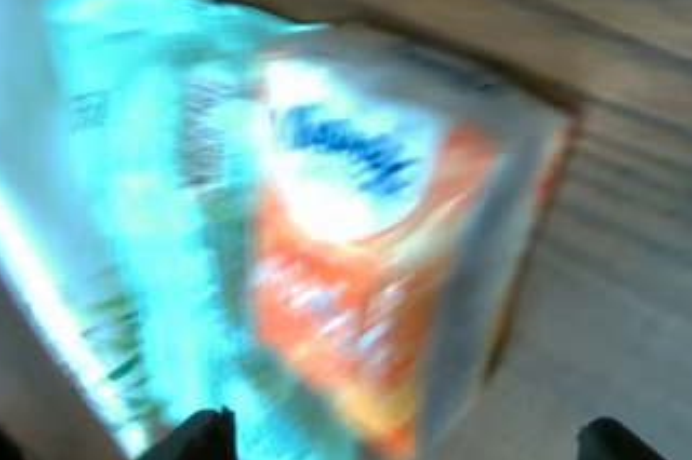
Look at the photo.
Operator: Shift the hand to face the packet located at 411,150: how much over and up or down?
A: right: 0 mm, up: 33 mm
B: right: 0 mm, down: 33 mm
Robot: A
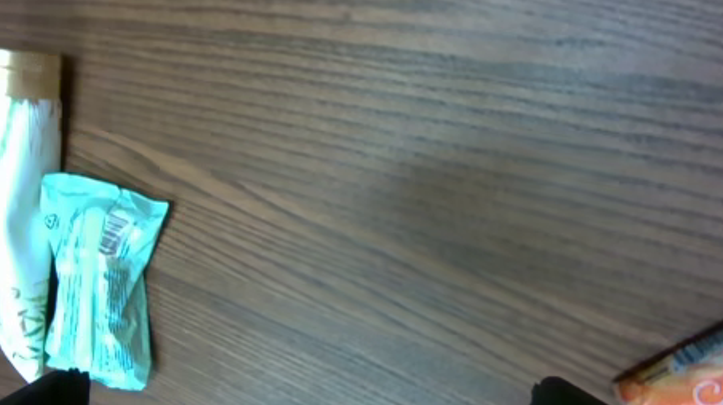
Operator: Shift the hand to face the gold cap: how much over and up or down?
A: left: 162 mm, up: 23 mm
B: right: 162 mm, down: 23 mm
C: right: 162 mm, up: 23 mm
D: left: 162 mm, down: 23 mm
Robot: A
